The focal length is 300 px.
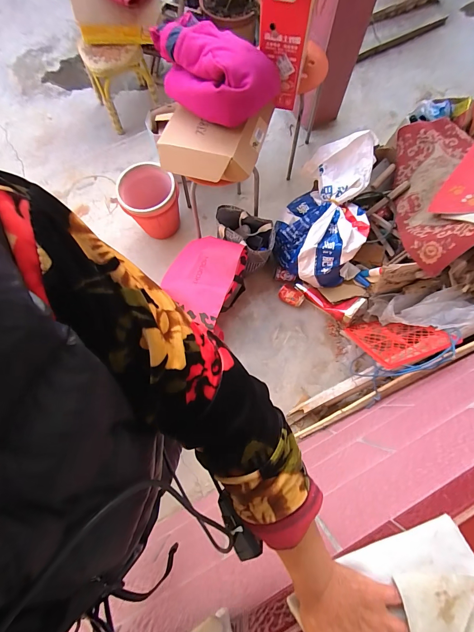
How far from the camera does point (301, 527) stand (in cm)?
29.1

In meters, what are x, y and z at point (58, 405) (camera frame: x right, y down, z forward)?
(-0.088, 0.044, 0.150)

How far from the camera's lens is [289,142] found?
168.4 centimetres

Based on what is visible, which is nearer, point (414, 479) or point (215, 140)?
point (414, 479)

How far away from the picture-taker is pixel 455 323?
1057 mm

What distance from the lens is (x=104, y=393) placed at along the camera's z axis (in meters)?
0.17

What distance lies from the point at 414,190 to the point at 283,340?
80.9 centimetres

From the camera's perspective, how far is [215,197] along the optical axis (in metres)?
1.56

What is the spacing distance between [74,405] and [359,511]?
524mm

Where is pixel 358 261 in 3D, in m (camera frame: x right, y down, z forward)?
(0.543, -0.245, 1.356)

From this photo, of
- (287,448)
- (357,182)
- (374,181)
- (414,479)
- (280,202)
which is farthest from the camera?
(280,202)

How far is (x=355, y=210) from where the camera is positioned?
117.6 cm

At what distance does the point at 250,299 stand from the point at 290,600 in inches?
44.05

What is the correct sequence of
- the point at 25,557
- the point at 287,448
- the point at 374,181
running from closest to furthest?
the point at 25,557 → the point at 287,448 → the point at 374,181

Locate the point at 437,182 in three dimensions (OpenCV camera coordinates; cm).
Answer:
(78.2, -51.9, 118.7)

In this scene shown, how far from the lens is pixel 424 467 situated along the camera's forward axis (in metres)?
0.52

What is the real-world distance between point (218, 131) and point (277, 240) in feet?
1.53

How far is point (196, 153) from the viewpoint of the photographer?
96.5 centimetres

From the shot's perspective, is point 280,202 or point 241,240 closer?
point 241,240

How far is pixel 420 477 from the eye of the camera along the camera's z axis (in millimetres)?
492

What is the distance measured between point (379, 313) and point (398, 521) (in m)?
1.00

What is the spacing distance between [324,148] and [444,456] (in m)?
1.09
